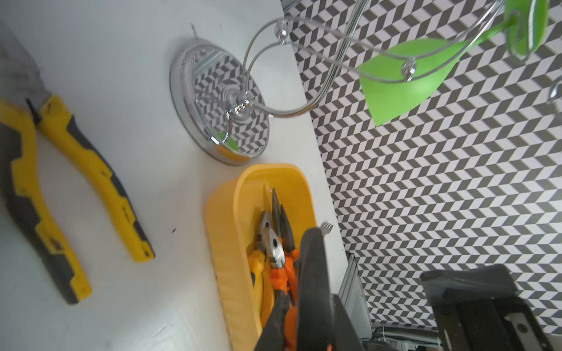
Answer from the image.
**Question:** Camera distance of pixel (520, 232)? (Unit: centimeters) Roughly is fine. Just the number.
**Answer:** 48

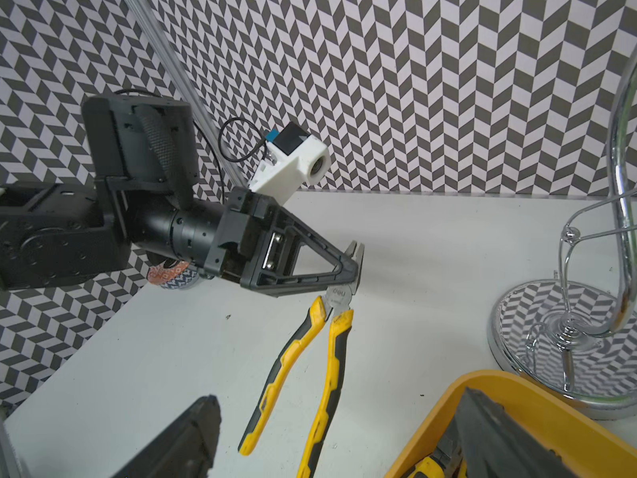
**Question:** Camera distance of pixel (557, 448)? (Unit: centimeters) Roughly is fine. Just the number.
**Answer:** 21

